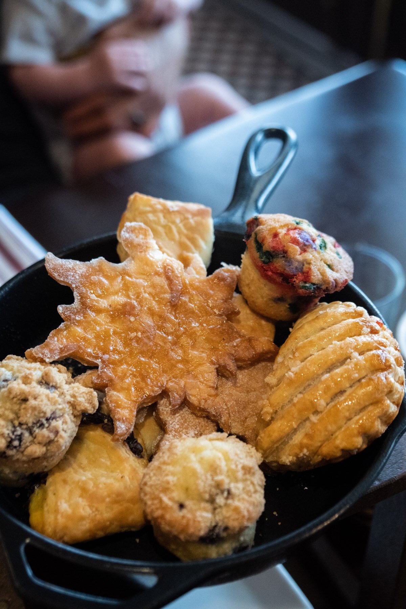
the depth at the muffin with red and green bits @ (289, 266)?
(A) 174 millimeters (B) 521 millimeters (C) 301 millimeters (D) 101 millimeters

B

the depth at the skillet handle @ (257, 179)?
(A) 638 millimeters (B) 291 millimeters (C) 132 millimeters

A

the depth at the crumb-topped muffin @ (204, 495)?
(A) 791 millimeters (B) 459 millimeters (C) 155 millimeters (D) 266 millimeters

B

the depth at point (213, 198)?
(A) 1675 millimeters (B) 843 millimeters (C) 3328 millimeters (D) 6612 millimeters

B

